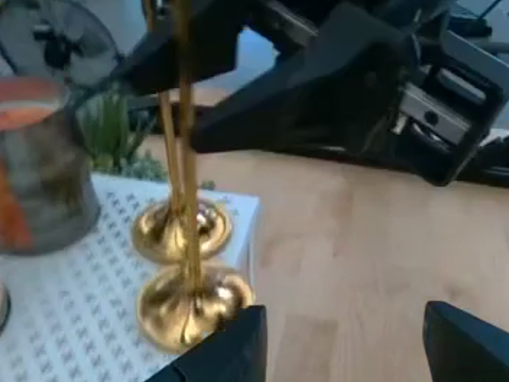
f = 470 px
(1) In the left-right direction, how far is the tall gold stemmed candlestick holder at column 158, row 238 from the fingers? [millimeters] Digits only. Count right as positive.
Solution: -101
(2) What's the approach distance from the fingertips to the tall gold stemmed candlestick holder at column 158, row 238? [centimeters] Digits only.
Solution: 18.4
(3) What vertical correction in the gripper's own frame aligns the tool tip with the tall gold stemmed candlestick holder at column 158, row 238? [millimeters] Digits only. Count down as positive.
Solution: 47
